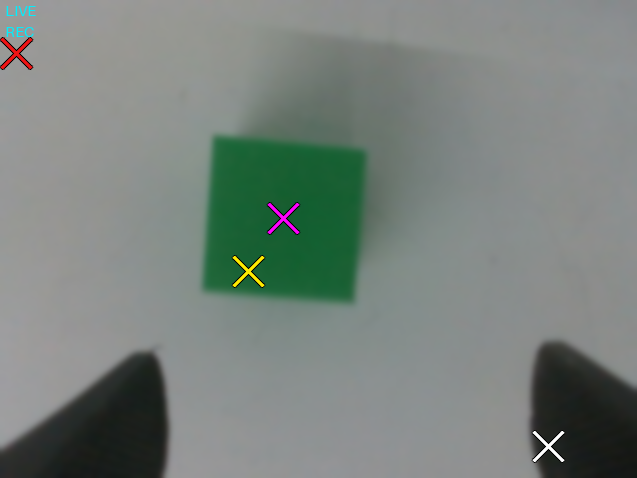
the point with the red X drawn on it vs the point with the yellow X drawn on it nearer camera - The point with the yellow X drawn on it.
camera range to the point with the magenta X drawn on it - 191 mm.
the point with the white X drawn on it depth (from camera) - 110 mm.
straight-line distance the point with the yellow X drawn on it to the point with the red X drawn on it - 126 mm.
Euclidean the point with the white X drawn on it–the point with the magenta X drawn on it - 107 mm.
